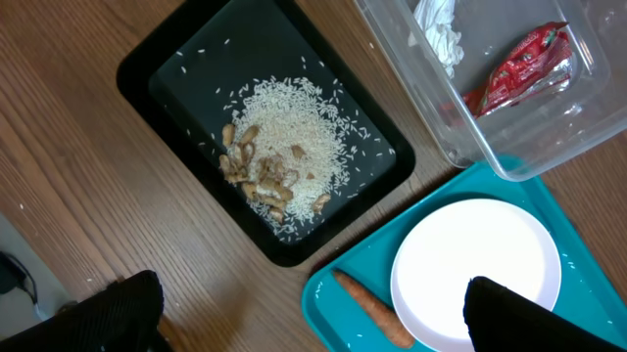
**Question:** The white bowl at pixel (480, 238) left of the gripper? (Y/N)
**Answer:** N

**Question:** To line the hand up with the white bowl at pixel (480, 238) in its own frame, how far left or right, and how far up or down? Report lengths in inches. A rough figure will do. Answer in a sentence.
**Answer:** Move the gripper 7 inches to the right and 6 inches down.

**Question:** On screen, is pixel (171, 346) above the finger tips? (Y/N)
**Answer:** N.

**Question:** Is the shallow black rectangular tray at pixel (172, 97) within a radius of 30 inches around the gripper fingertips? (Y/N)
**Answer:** Y

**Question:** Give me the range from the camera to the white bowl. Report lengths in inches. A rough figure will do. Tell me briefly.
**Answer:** Roughly 14 inches.

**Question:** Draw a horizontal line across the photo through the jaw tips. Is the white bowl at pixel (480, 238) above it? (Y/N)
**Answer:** Y.

